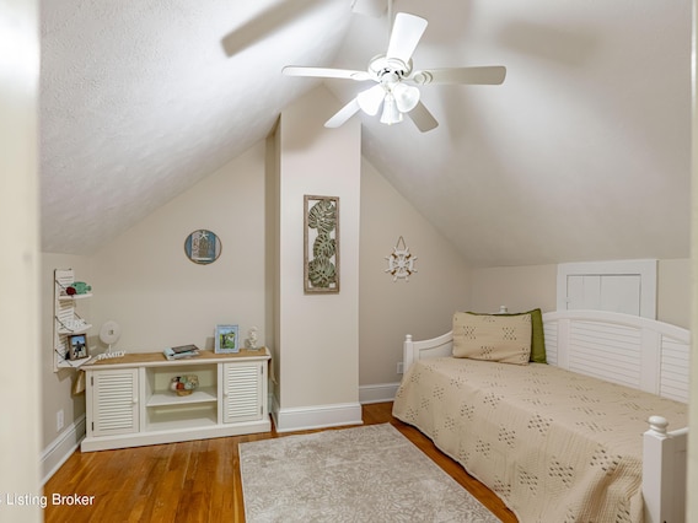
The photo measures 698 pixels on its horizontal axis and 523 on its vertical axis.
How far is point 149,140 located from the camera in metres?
1.95

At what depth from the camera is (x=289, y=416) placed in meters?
2.95

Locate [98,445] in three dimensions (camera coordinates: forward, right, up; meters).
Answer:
(2.61, -1.72, -1.26)

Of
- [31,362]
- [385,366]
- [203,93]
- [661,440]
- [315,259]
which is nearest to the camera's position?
[31,362]

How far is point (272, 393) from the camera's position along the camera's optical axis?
131 inches

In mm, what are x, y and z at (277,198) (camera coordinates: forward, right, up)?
(3190, -603, 532)

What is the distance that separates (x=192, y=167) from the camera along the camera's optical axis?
278 centimetres

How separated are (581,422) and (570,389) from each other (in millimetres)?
562

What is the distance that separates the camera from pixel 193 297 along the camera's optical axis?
127 inches

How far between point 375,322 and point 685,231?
2.43 meters

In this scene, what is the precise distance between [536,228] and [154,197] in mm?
2875

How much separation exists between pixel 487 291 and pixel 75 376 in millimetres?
3599

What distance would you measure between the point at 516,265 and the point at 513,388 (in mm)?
1478

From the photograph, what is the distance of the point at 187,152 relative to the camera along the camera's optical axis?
2.46 meters

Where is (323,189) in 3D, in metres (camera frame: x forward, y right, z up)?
(3.11, -0.20, 0.59)

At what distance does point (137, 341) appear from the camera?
3073 millimetres

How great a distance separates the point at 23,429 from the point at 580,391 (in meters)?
2.67

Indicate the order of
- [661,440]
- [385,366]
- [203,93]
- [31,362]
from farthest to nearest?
[385,366] > [203,93] > [661,440] > [31,362]

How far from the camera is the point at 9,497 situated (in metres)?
0.28

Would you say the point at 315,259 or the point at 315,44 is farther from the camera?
the point at 315,259

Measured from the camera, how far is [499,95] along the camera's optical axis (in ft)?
7.15

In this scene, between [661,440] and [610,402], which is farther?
[610,402]

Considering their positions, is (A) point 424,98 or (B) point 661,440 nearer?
(B) point 661,440
